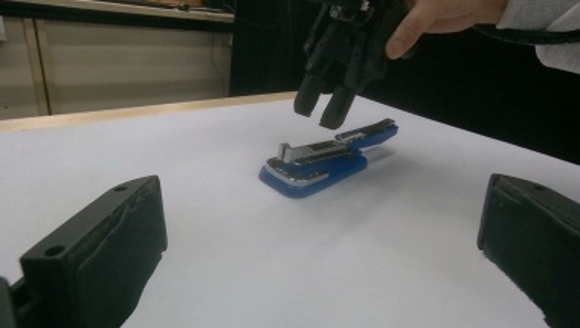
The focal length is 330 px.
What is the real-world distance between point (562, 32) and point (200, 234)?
1.031ft

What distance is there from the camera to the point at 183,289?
19.2 centimetres

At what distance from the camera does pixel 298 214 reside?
0.927 feet

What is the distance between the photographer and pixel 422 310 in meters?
0.206

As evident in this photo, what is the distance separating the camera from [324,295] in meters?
0.205

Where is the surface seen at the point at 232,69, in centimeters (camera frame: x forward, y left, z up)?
(160.4, 27.8, 46.0)

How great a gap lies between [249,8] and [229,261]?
1429mm

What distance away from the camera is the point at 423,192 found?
1.176 ft

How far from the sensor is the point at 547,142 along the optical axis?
2.386 ft

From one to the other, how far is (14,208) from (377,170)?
13.55 inches

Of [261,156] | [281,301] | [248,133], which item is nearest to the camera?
[281,301]

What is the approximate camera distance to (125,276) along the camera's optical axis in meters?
0.071

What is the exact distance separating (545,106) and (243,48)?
3.880ft

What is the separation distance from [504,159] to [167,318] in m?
0.533

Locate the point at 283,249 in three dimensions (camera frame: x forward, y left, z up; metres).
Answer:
(0.238, 0.005, -0.062)

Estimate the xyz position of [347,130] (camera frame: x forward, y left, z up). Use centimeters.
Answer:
(51.3, -8.8, 5.2)

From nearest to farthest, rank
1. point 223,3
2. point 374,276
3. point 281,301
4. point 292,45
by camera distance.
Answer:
point 281,301
point 374,276
point 292,45
point 223,3

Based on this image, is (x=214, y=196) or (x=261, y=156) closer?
(x=214, y=196)

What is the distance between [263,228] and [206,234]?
1.71 inches

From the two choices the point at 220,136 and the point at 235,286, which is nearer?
the point at 235,286

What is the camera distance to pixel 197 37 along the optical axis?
1.572m

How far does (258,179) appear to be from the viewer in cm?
32.8

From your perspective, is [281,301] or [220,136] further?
[220,136]
